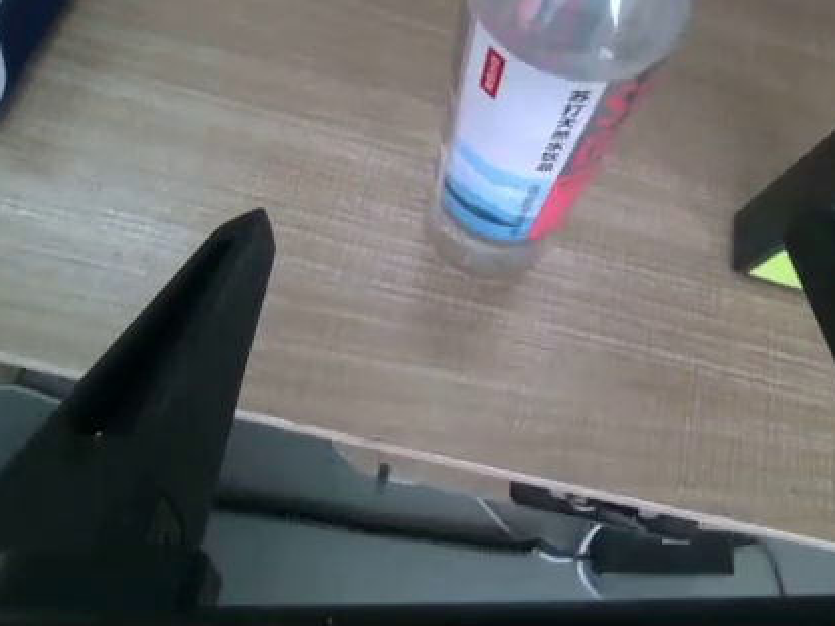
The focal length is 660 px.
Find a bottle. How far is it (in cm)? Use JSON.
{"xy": [578, 9], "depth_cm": 15.1}
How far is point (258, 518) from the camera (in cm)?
87.1
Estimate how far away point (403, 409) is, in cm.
27.7
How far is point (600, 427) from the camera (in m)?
0.29
